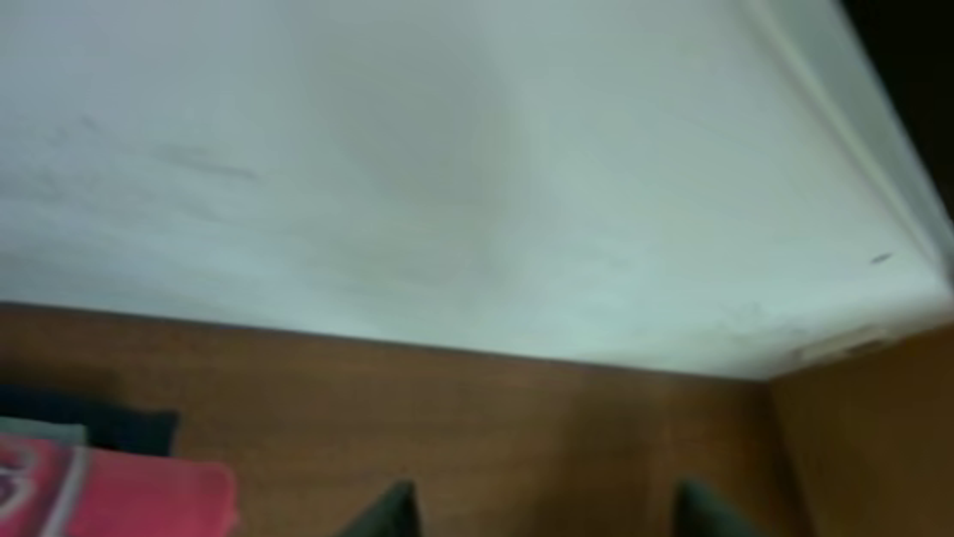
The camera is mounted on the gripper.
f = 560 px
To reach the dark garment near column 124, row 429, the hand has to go left.
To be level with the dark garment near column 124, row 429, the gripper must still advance 16.2 cm.
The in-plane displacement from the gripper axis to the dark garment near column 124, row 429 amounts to 22.4 cm left and 11.2 cm down.
